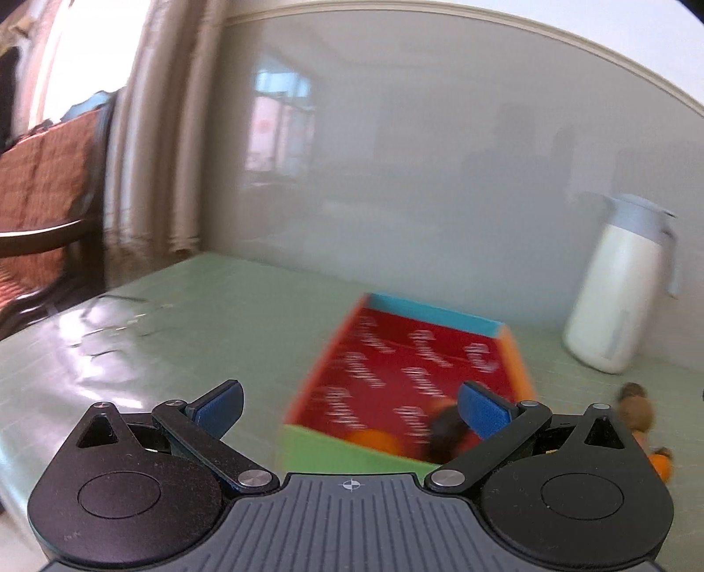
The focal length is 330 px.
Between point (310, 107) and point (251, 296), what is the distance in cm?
35.7

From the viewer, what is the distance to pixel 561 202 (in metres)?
0.44

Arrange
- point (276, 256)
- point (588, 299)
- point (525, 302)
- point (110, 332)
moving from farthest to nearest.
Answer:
1. point (276, 256)
2. point (525, 302)
3. point (588, 299)
4. point (110, 332)

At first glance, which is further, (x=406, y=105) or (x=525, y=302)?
(x=525, y=302)

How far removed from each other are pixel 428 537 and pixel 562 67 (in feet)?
2.11

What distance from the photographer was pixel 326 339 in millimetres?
377

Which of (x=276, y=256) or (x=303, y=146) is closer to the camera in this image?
(x=303, y=146)

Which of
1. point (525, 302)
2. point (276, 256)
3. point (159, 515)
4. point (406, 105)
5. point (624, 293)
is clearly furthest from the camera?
point (276, 256)

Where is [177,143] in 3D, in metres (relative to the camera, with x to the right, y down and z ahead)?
(-0.348, -0.323, 0.534)

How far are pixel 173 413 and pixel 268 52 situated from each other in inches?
26.87

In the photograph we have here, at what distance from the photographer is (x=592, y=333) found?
386 millimetres

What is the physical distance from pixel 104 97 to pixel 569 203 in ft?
3.50

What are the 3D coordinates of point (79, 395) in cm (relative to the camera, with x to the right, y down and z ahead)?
(-23.3, 7.8, 20.1)

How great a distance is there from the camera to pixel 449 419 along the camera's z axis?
0.22 m

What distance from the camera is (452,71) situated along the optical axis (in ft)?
1.40

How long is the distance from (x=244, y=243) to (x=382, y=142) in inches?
13.16

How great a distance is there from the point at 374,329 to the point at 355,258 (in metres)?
0.22

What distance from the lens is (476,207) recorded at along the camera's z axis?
0.49 meters

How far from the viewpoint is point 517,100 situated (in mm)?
410

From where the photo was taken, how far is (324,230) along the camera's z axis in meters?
0.58

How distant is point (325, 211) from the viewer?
1.863 feet

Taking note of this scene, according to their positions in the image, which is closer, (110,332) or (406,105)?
(110,332)

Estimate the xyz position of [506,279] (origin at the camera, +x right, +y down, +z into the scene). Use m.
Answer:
(0.262, -0.043, 0.510)
